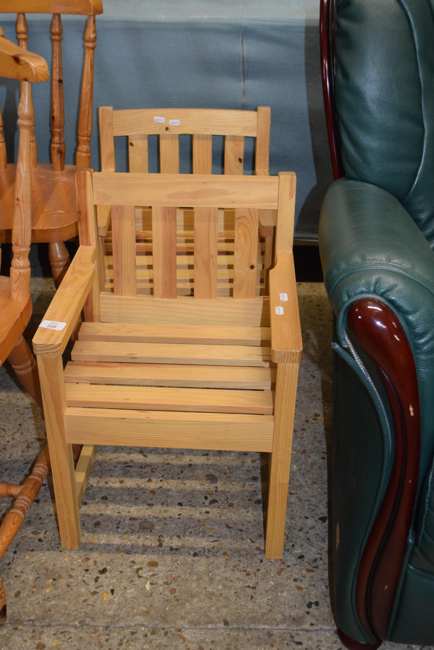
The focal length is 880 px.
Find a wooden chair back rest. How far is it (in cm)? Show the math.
Pixel: (204, 225)
Edge pixels: (79, 225), (291, 227)
Size in pixels = √((291 − 79)² + (227 − 225)²) = 212 px
Physical size ≈ 37.1 cm
Distance from the camera = focal length × physical size / size in pixels = 880 × 37.1 / 212 = 154.0 cm
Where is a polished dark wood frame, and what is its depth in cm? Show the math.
Pixel: (404, 464)
Edge pixels: (384, 638), (389, 308)
Size in pixels = √((389 − 384)² + (638 − 308)²) = 330 px
Physical size ≈ 45.6 cm
Distance from the camera = focal length × physical size / size in pixels = 880 × 45.6 / 330 = 121.6 cm
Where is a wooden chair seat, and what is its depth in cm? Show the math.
Pixel: (176, 364)
Edge pixels: (69, 366), (274, 372)
Size in pixels = √((274 − 69)² + (372 − 366)²) = 205 px
Physical size ≈ 35.1 cm
Distance from the camera = focal length × physical size / size in pixels = 880 × 35.1 / 205 = 150.7 cm
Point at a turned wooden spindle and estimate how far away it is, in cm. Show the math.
Pixel: (22, 200)
Edge pixels: (18, 299), (26, 81)
Size in pixels = √((26 − 18)² + (299 − 81)²) = 218 px
Physical size ≈ 35.3 cm
Distance from the camera = focal length × physical size / size in pixels = 880 × 35.3 / 218 = 142.5 cm
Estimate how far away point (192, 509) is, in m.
1.64
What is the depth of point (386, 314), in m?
1.15
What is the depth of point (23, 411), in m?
1.89
